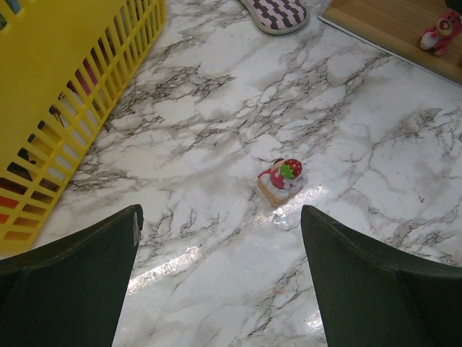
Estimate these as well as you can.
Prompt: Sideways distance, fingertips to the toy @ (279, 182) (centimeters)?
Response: 5.8 right

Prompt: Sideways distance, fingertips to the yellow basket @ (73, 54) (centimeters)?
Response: 14.2 left

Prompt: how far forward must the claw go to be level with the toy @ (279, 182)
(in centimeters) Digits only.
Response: 11.5

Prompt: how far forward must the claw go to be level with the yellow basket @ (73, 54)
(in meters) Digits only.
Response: 0.173

